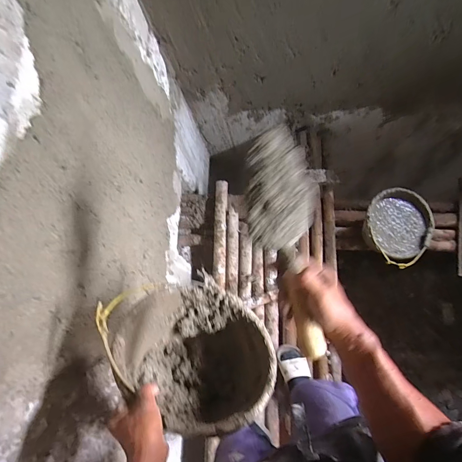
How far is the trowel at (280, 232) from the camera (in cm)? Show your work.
Edges: (287, 128), (302, 352)
Actual span ≈ 30.4 cm
Span in the image = √((302 - 287)² + (352 - 128)²) = 225 px
Focal length ≈ 300 px
Distance = focal length × actual span / span in the image = 300 × 30.4 / 225 = 40.5 cm
